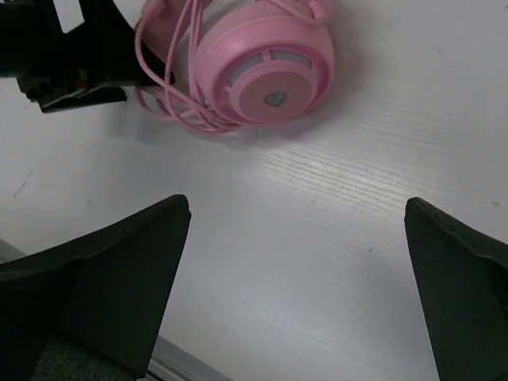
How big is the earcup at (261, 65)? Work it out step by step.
Real span ~ 9.7 cm
Edge pixels: (201, 42), (325, 91)
Apparent span = sqrt((325 - 201)**2 + (91 - 42)**2) = 133 px
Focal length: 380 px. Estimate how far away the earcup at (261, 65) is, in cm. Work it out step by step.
Distance = focal length * real span / apparent span = 380 * 9.7 / 133 = 27.7 cm
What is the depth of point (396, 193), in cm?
28.4
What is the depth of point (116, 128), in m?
0.41
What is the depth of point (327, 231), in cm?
29.9
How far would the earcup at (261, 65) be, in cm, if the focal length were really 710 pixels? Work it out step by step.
Distance = focal length * real span / apparent span = 710 * 9.7 / 133 = 51.8 cm
